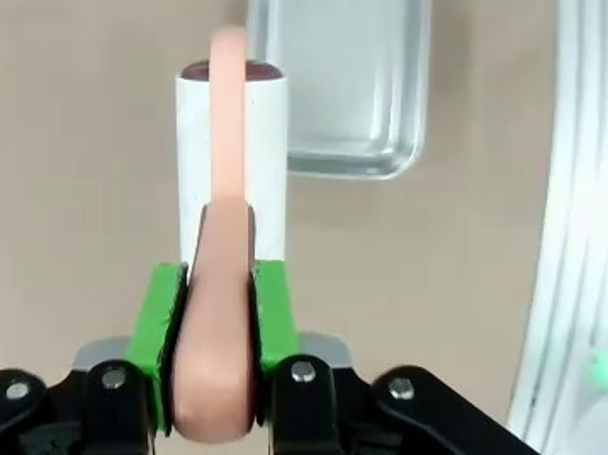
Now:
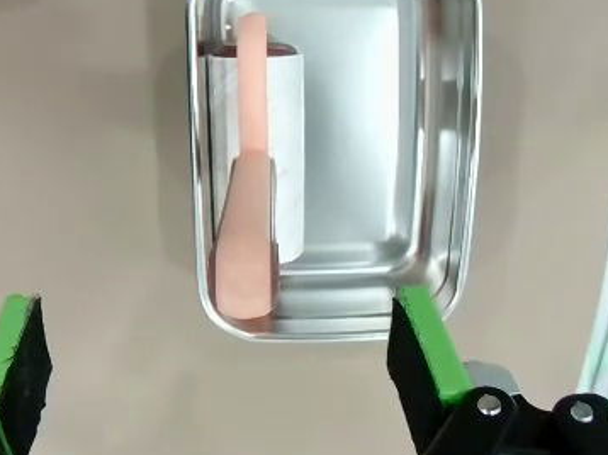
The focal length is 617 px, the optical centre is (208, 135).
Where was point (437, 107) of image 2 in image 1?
[409, 42]
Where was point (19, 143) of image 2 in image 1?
[133, 51]
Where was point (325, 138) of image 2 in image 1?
[335, 60]
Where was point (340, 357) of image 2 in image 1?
[340, 228]
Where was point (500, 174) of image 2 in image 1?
[456, 97]
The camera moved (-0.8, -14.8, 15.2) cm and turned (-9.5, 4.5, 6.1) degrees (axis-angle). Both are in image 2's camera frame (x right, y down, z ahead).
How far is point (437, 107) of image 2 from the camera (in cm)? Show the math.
Match in image 1: (409, 42)
Lens distortion: too large to triangulate
Depth by eye ≈ 29.6 cm
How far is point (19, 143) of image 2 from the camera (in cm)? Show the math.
Match in image 1: (133, 51)
Lens distortion: too large to triangulate
Depth by eye ≈ 33.1 cm
